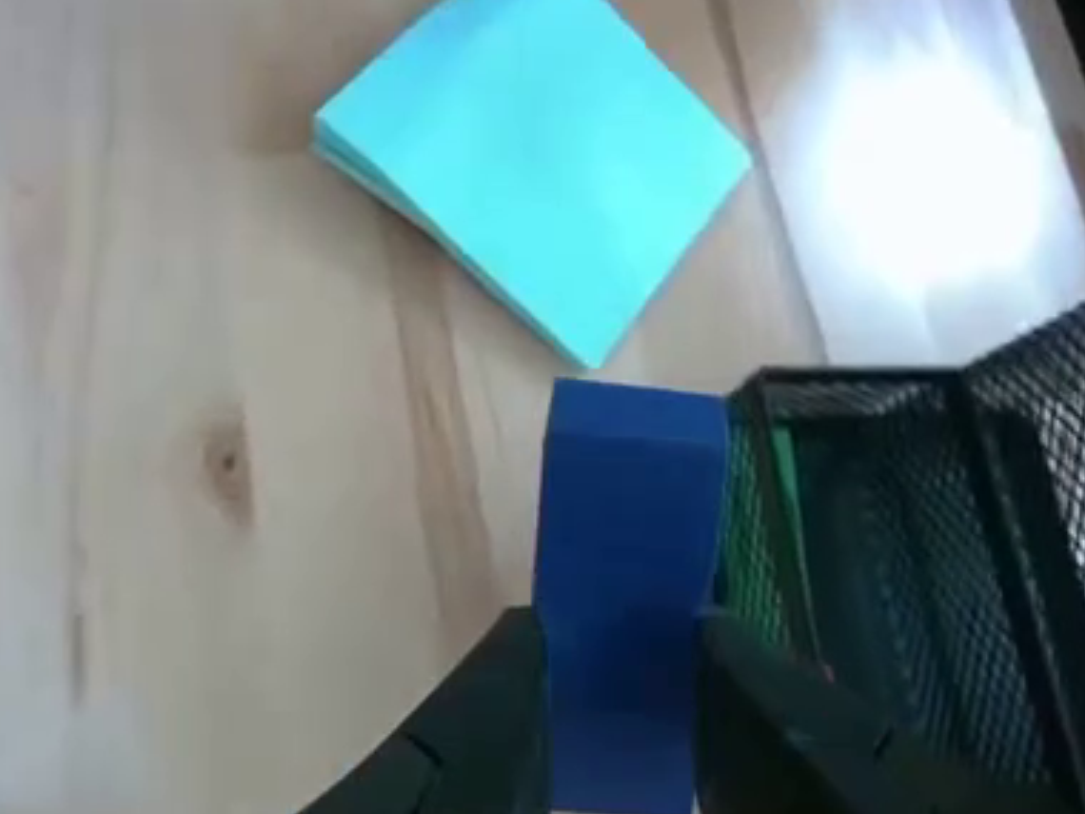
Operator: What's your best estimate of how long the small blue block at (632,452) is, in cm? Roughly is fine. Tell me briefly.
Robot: I'd say 5 cm.
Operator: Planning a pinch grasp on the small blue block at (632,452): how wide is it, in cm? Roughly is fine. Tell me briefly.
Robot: 2 cm wide.
